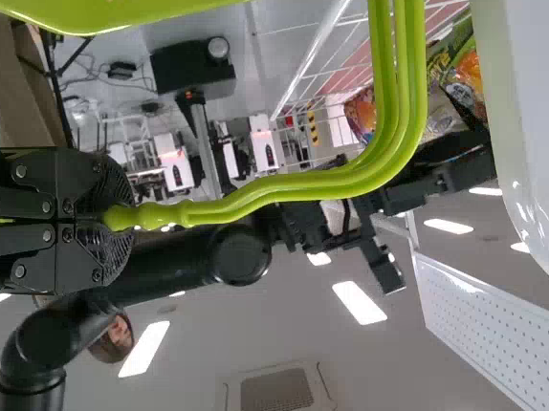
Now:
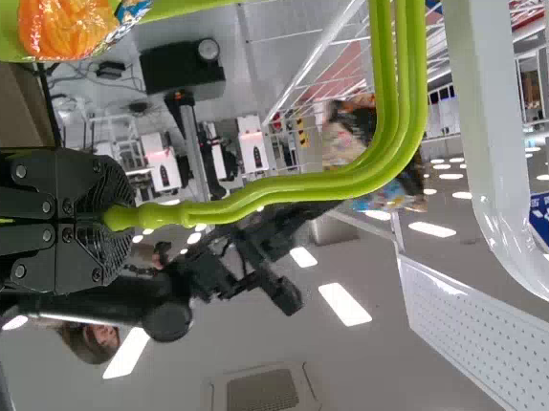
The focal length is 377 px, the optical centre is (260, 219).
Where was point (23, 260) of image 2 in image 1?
on the gripper
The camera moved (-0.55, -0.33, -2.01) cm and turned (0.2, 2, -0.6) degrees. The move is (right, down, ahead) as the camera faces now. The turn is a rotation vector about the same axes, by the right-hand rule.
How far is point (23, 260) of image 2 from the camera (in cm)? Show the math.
Match in image 1: it moves with the camera, so can't triangulate
Depth ≈ 13.7 cm
